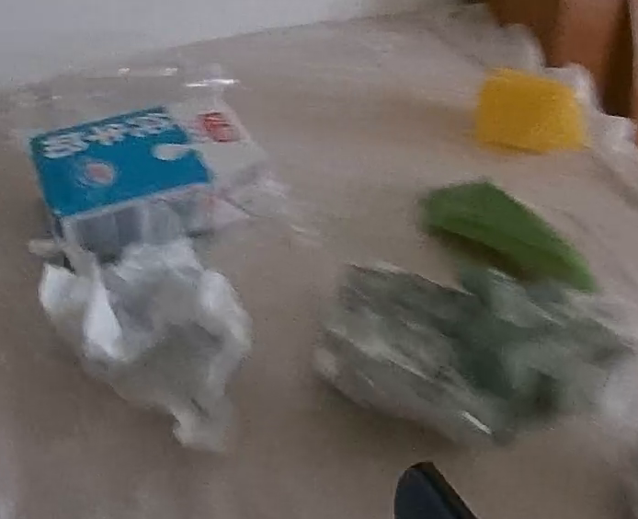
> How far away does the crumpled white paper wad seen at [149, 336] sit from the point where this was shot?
20.6 cm
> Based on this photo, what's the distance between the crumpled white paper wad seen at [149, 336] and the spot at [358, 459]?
9.6 cm
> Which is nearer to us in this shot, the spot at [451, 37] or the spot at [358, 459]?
the spot at [358, 459]
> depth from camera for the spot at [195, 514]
18.9 cm
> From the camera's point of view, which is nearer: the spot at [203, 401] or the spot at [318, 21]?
the spot at [203, 401]
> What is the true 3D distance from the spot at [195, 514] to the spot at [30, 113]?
28.1 cm
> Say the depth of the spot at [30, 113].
33.3 cm
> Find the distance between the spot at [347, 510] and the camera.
20.1 cm
